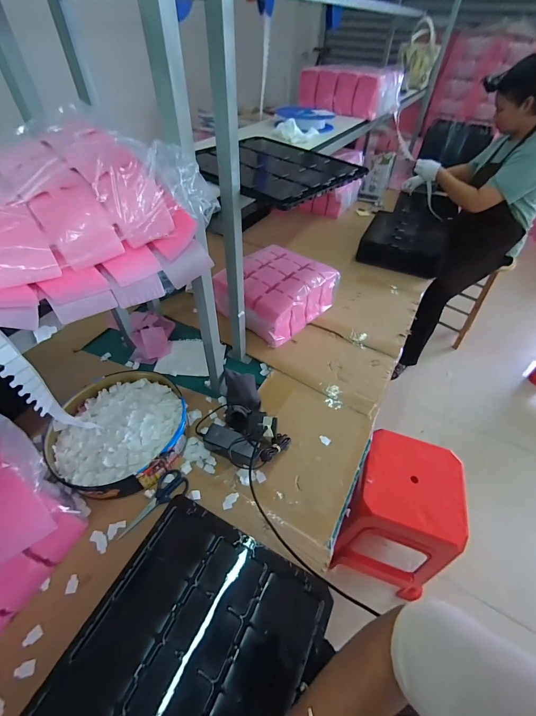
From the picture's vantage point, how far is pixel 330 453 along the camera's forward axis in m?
0.748

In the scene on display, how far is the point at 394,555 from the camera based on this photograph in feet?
4.128

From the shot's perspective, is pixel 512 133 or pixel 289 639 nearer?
pixel 289 639

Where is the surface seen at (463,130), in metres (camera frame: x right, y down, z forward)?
(1.086, -1.266, 1.722)

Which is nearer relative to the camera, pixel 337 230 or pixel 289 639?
pixel 289 639

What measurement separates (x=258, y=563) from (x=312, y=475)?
0.221 metres

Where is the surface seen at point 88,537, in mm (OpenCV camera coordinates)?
(-351, 349, 604)

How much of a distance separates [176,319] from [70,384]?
385 millimetres

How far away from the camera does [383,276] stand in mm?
1255

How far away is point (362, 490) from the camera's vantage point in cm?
92.2

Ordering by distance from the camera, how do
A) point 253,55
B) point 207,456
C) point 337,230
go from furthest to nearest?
point 337,230 > point 253,55 > point 207,456

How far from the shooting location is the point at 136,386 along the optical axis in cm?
81.4

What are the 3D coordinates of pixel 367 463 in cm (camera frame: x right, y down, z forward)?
(31.0, 33.0, 96.5)

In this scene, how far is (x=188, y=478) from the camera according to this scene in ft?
2.255

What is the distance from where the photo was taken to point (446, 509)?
895mm

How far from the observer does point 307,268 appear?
101.9 centimetres

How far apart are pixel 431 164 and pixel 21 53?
1519 millimetres

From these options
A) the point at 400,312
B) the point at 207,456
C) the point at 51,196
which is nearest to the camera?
the point at 51,196

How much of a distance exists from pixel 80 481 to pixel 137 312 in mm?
577

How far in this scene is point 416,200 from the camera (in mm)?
1791

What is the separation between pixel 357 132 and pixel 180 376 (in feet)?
3.882

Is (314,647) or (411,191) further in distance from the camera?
(411,191)

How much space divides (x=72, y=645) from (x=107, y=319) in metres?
0.772
